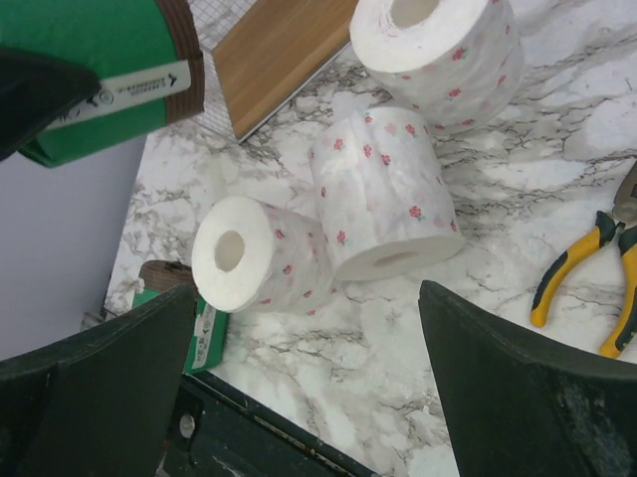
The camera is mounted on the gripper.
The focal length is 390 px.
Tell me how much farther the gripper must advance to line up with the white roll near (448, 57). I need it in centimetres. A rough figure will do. 19 cm.
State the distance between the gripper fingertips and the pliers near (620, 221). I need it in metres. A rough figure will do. 0.25 m.
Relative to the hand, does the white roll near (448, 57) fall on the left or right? Right.
